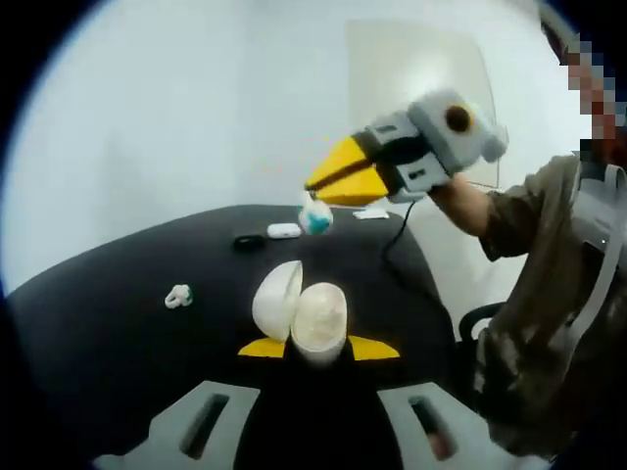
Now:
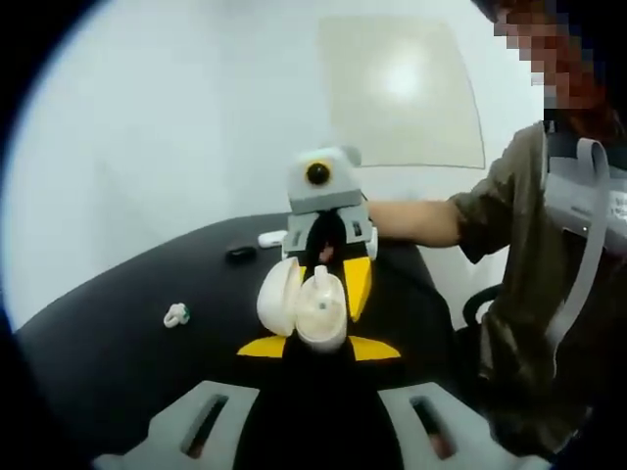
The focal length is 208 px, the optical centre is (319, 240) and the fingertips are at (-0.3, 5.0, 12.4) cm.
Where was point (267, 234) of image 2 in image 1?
[277, 225]
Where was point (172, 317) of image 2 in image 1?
[174, 298]
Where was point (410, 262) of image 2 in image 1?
[416, 268]
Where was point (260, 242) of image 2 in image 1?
[269, 232]
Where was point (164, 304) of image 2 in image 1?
[166, 283]
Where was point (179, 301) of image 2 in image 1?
[183, 283]
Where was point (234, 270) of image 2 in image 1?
[242, 257]
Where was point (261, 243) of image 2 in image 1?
[270, 233]
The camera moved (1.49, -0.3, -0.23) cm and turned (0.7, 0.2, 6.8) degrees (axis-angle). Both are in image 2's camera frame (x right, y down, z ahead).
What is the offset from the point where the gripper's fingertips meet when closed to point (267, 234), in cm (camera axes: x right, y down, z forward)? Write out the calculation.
Same point in image 1: (277, 225)
Lens distortion: small
With the camera's turn undone = (277, 225) rotated by (-0.7, -0.2, -6.8) degrees = (275, 233)
Disparity in x = 275 - 267 = 8 px, too small to triangulate
Depth by eye ≈ 36.4 cm
Right of the camera ≈ -9.3 cm
Down from the camera ≈ -1.1 cm
Offset = (right, down, depth) - fingertips = (-9.3, -1.1, 36.4) - (-0.3, 5.0, 12.4) = (-9.0, -6.1, 24.0) cm
Would closing now pinch that exact spot? no
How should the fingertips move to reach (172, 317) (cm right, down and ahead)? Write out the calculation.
Same point in image 1: (174, 298)
Lens distortion: too large to triangulate
Depth by eye ≈ 14.6 cm
Right of the camera ≈ -13.5 cm
Down from the camera ≈ 7.1 cm
Offset = (right, down, depth) - fingertips = (-13.5, 7.1, 14.6) - (-0.3, 5.0, 12.4) = (-13.2, 2.1, 2.2) cm
Would closing now pinch that exact spot? no
